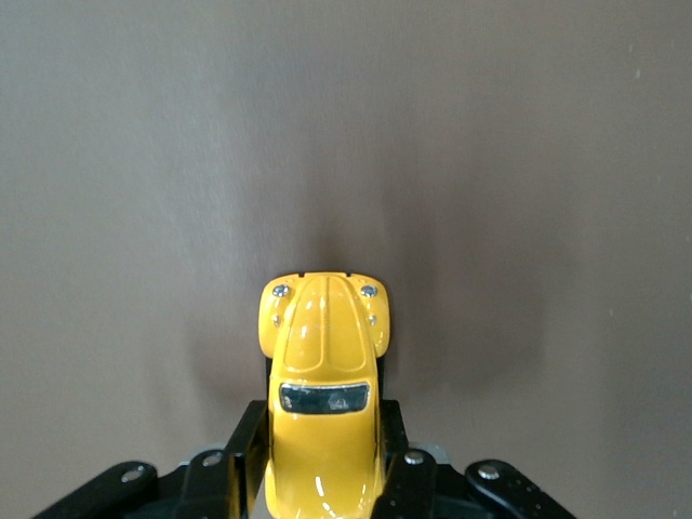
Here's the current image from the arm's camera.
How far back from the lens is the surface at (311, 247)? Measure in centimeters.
16.0cm.

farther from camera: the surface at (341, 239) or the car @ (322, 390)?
The surface at (341, 239).

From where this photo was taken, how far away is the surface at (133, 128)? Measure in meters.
0.150m.

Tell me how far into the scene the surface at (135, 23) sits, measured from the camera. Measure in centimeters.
14.5cm.

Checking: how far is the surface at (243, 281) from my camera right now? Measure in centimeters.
16.1cm.

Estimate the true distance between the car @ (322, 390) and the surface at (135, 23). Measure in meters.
0.143m.

